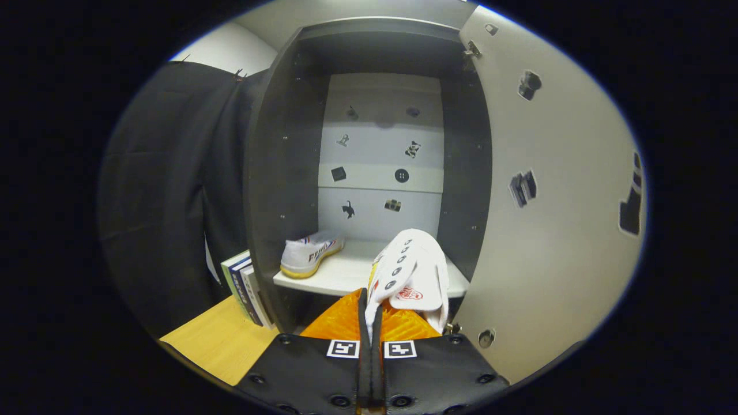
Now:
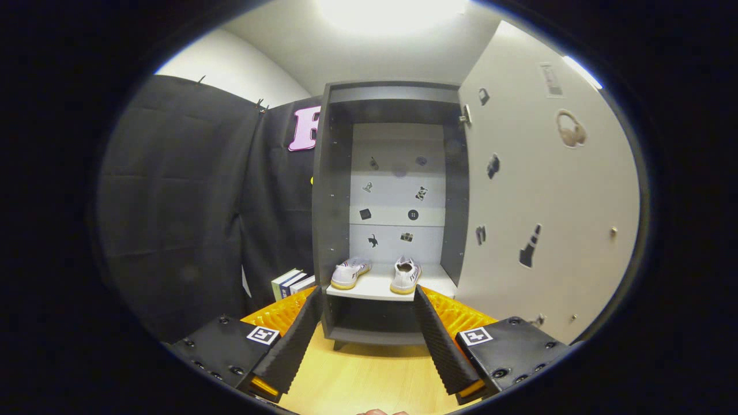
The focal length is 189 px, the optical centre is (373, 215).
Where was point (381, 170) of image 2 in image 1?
[362, 121]
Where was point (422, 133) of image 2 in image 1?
[414, 82]
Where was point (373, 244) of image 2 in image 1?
[349, 214]
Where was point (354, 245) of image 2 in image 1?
[324, 215]
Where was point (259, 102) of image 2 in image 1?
[238, 72]
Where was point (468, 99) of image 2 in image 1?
[473, 33]
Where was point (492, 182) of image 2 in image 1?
[533, 103]
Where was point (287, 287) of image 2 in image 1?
[237, 271]
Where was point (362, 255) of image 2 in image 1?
[334, 228]
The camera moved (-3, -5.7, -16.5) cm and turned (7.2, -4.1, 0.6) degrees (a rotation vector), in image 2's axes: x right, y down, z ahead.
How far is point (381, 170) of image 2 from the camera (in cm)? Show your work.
Match in image 1: (362, 121)
Lens distortion: too large to triangulate
Depth by eye ≈ 66.9 cm
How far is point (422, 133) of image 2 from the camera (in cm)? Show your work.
Match in image 1: (414, 82)
Lens distortion: too large to triangulate
Depth by eye ≈ 65.0 cm
